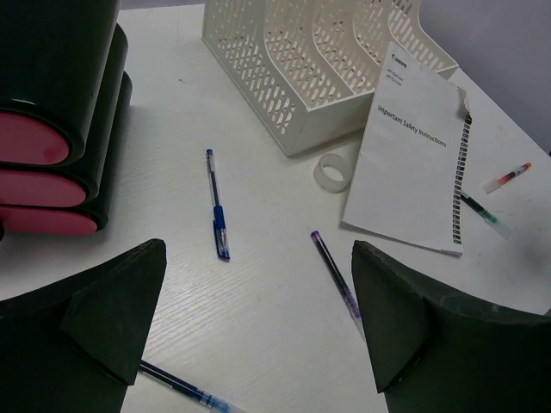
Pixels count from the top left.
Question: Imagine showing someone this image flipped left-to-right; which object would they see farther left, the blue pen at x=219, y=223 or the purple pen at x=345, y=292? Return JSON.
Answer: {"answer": "the purple pen"}

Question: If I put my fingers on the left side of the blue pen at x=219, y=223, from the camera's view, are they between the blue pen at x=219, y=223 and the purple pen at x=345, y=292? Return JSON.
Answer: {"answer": "no"}

